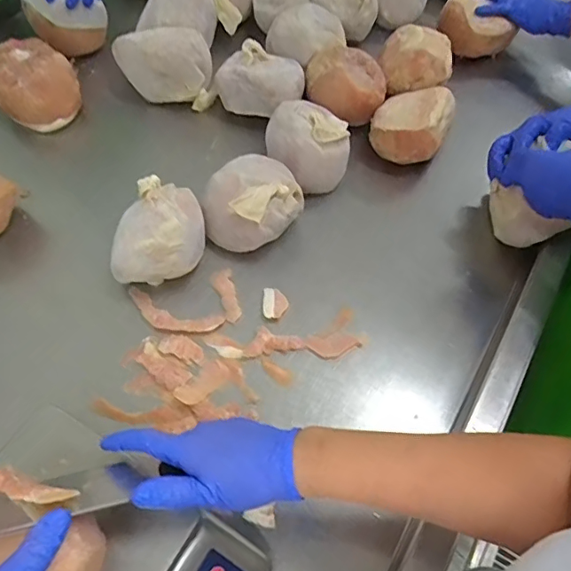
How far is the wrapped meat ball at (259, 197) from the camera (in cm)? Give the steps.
Opposite edges: (202, 203), (304, 203)
Actual size ≈ 14.1 cm
Size in pixels = 304 − 202 = 102 px
Focal length ≈ 510 px
Depth = focal length × actual size ÷ size in pixels = 510 × 14.1 ÷ 102 = 70.5 cm
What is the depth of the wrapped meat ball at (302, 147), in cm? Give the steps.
Opposite edges: (307, 100), (307, 194)
Actual size ≈ 14.3 cm
Size in pixels = 194 − 100 = 94 px
Depth = focal length × actual size ÷ size in pixels = 510 × 14.3 ÷ 94 = 77.6 cm
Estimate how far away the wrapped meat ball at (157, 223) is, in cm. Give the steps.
Opposite edges: (153, 174), (153, 286)
Actual size ≈ 14.4 cm
Size in pixels = 286 − 174 = 112 px
Depth = focal length × actual size ÷ size in pixels = 510 × 14.4 ÷ 112 = 65.6 cm
